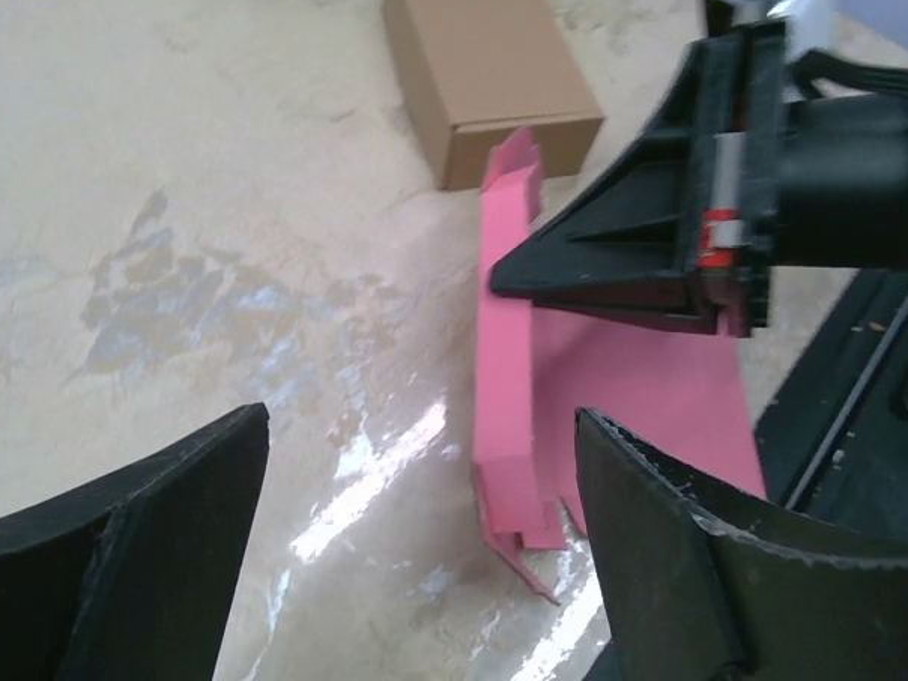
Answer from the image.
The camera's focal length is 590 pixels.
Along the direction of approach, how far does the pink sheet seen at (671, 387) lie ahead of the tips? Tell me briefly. Roughly 10.5 centimeters.
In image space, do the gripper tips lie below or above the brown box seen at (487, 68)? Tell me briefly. In the image, the gripper tips are below the brown box seen at (487, 68).
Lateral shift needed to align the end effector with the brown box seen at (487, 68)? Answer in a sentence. My estimate is 3.1 centimeters to the right.
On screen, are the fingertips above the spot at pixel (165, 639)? Yes.
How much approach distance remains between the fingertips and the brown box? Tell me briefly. Roughly 26.2 centimeters ahead of the tips.
